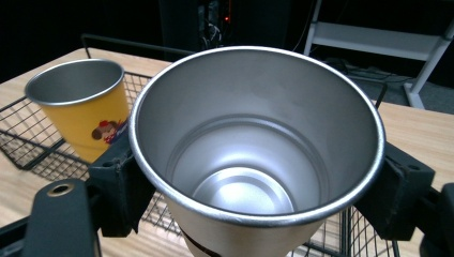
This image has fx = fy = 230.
Input: The arm must reach the yellow cup at <80, 107>, starting from the steel cup at <257, 150>; which direction across the image is that, left or right?
Output: left
Input: Turn the picture a quarter turn counterclockwise: would the yellow cup at <80, 107> be below or above the steel cup at <257, 150>?
Output: below
Input: If the steel cup at <257, 150> and the yellow cup at <80, 107> were towed in a line straight toward the camera, would the yellow cup at <80, 107> be in front?
Output: no
